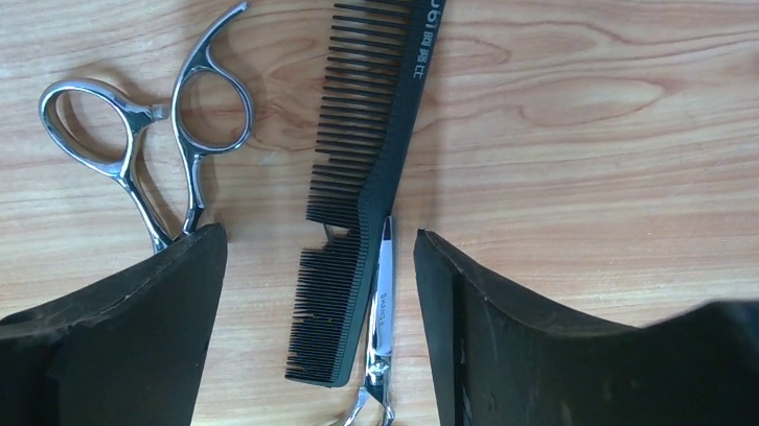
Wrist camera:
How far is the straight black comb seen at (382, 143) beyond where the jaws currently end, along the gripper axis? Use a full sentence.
Along the gripper's pointing direction, the straight black comb seen at (382, 143) lies ahead of the fingertips by 1.5 cm.

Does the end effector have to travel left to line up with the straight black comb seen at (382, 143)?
No.

